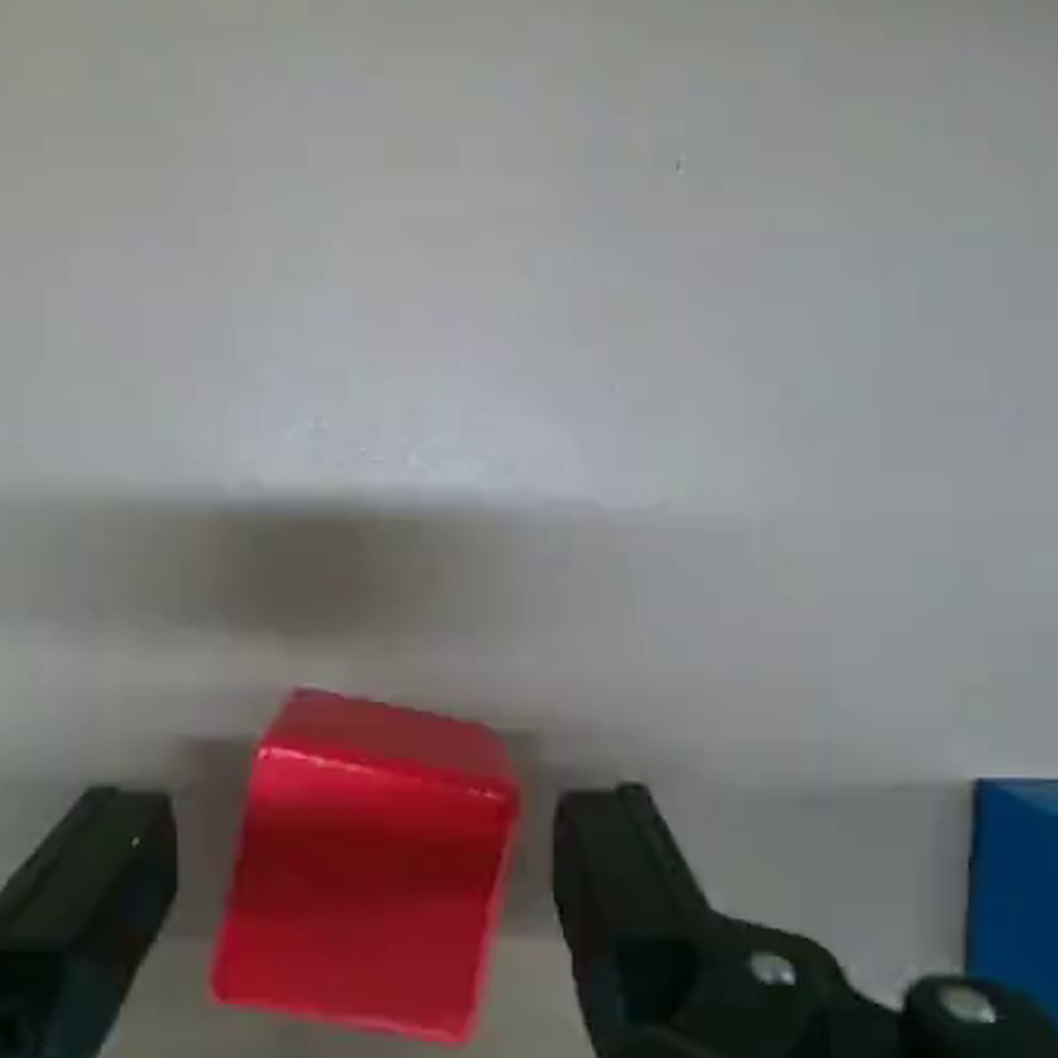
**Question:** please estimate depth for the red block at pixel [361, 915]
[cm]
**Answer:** 16.3

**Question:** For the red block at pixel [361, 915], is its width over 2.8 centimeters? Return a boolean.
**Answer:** True

